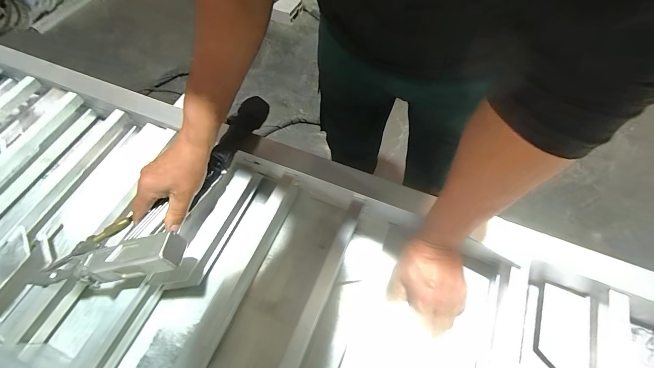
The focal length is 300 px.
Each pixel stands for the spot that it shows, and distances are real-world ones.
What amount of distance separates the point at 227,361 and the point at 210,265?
0.14 m

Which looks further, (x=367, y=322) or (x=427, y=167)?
(x=427, y=167)

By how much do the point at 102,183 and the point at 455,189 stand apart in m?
0.61

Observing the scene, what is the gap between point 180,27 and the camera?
1.89 m

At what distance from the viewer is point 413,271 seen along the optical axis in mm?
381

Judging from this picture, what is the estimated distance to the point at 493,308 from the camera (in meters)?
0.44

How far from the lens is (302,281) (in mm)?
478

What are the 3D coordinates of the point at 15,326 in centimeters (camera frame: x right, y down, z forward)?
(-40.0, 18.3, 38.9)

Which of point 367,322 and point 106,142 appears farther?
point 106,142

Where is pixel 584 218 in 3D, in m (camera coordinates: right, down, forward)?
(0.963, 0.127, 1.129)

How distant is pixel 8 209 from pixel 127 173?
19.6cm

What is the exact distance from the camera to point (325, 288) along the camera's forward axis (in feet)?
1.36

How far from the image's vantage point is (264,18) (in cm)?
37.2

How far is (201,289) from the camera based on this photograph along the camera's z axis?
0.47 m

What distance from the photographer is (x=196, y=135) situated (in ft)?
1.24

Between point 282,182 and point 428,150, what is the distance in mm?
335

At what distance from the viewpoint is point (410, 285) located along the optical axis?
14.87 inches

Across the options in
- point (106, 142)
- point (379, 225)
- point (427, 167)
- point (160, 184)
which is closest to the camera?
point (160, 184)

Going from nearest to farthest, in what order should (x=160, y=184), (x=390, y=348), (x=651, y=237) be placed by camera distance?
(x=160, y=184) < (x=390, y=348) < (x=651, y=237)

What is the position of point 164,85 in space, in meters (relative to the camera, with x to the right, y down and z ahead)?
(-0.817, -0.492, 1.519)

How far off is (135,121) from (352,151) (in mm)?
523

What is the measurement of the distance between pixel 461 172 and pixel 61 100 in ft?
2.36
